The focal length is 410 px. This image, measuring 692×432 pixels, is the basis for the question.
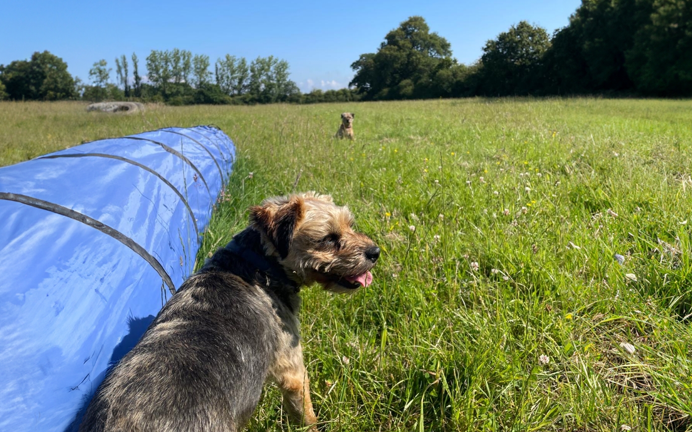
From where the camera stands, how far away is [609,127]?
10.8 metres

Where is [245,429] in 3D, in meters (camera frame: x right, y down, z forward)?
(-0.60, 1.27, 2.40)

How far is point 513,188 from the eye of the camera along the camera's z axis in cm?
523

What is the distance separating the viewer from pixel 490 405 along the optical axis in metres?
2.33

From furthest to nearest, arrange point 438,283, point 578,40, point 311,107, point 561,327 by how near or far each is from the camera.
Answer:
point 578,40
point 311,107
point 438,283
point 561,327

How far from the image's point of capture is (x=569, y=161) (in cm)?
667

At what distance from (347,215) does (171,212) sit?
5.80 feet

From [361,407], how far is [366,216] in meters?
2.67

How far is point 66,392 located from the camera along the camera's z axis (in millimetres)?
1991

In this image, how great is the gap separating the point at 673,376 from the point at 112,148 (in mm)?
4950

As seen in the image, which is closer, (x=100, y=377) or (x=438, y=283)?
(x=100, y=377)

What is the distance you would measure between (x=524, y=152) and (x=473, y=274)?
5252 millimetres

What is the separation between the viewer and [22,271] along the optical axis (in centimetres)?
210

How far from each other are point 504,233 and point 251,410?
9.30ft

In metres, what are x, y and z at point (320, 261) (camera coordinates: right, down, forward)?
(-0.18, 0.31, 2.80)

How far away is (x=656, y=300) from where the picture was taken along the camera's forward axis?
9.54 feet

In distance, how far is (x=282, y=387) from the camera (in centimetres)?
255

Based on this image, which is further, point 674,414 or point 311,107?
point 311,107

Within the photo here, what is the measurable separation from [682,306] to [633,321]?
421 millimetres

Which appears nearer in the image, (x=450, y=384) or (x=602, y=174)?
(x=450, y=384)

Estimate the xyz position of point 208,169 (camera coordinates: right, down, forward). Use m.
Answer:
(-1.91, -0.64, 5.57)

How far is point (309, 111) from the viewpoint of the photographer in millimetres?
26754

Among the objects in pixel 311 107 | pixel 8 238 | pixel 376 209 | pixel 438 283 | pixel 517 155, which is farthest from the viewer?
pixel 311 107
